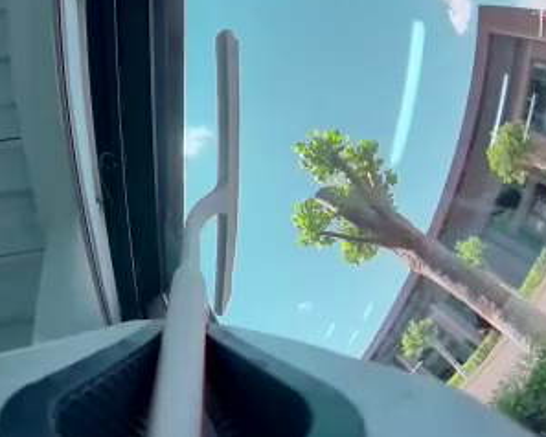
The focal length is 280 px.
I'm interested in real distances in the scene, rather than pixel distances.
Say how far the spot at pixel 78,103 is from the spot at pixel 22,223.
About 130.8 centimeters, straight-line.
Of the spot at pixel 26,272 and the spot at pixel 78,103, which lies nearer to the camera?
Closer: the spot at pixel 78,103
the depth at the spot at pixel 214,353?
The depth is 9.8 centimeters.
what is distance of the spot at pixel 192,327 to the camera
Looks like 10.0 centimeters.
